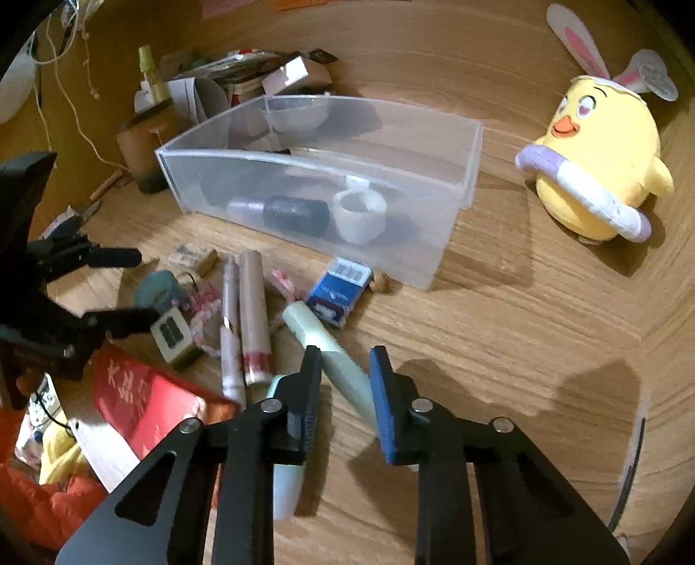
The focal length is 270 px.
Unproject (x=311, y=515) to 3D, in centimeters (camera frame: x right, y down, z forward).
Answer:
(-1.5, 10.6, 9.2)

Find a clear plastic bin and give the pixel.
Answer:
(435, 261)

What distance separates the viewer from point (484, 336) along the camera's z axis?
5.77 inches

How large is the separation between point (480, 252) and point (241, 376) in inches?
7.32

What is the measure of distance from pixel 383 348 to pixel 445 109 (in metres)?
0.339

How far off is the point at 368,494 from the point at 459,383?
0.247 ft

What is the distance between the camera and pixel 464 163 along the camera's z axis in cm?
22.7

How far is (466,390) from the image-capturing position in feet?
0.418

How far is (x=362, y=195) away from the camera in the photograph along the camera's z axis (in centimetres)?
13.4

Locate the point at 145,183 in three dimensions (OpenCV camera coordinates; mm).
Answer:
(-262, -141, 266)

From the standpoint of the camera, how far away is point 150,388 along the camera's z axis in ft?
0.334

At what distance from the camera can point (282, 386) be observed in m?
0.087

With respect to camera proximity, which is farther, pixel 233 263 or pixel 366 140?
pixel 366 140

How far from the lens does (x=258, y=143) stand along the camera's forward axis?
28.6cm

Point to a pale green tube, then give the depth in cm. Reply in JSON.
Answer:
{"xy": [330, 348], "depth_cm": 12.8}

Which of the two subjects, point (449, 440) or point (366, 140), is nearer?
point (449, 440)

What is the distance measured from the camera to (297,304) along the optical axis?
5.93 inches

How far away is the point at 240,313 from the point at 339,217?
0.080 m

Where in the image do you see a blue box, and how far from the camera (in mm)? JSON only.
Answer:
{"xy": [339, 291], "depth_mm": 163}

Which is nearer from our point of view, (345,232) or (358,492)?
(358,492)

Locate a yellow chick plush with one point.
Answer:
(595,165)
